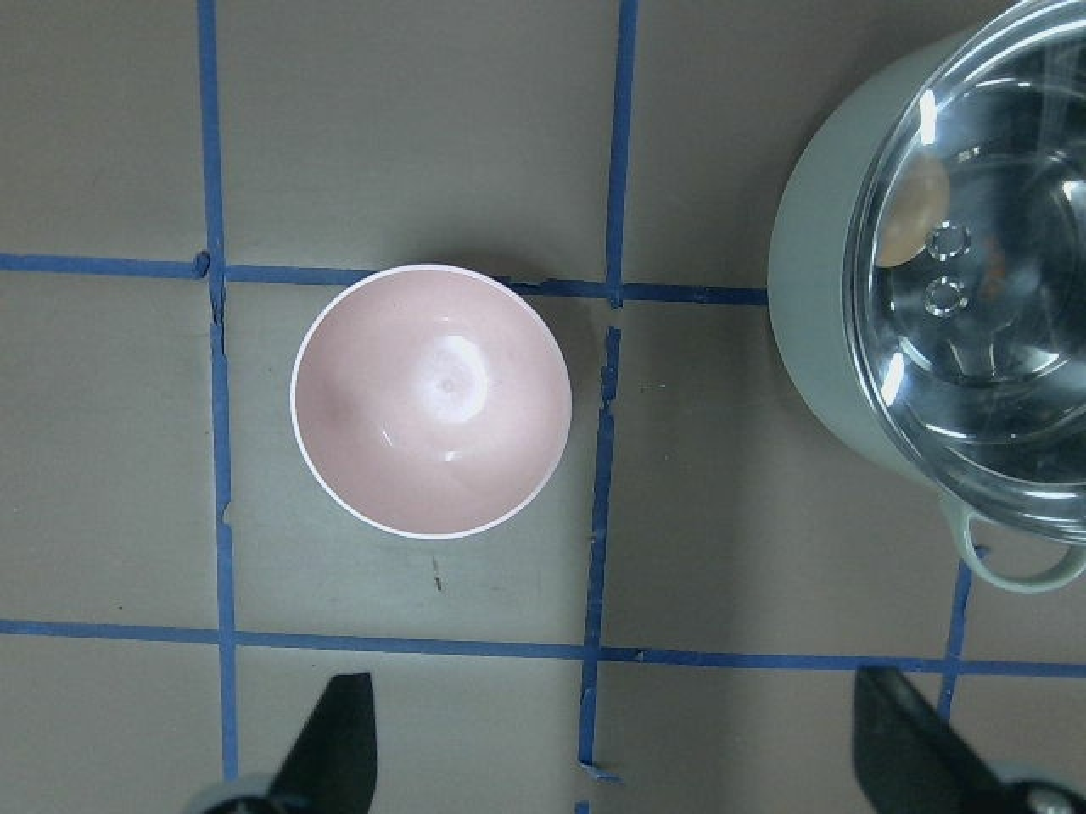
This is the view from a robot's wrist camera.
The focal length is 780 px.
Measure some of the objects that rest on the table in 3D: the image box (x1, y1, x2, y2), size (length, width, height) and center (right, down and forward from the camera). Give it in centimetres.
1. pink bowl: [290, 265, 572, 539], [14.5, 14.4, 6.5], [-5.9, -0.6, 45.2] cm

